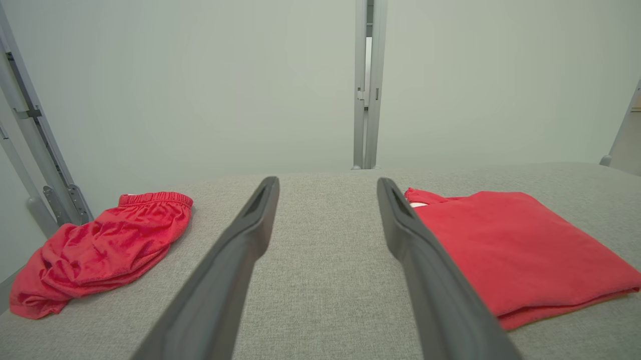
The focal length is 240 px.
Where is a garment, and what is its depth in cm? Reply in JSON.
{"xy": [542, 271], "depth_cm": 22.7}
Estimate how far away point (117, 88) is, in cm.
71.7
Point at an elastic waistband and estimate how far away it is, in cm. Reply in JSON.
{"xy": [170, 196], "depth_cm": 35.0}
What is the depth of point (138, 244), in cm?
28.5
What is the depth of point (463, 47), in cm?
70.4
